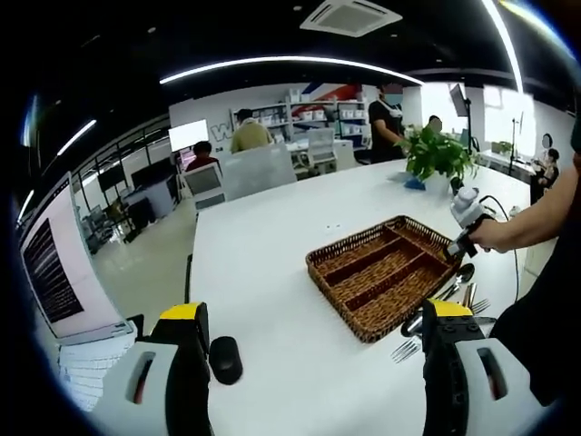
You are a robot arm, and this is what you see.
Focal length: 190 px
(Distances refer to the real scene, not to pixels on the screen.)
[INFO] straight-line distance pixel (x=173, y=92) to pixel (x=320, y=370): 5.07 metres
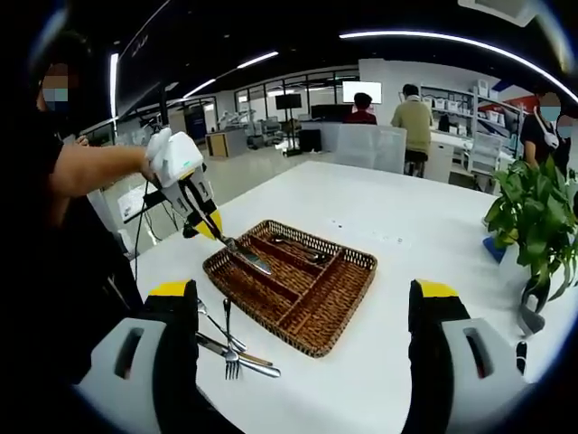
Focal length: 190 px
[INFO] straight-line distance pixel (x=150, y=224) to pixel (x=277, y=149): 3.84 metres
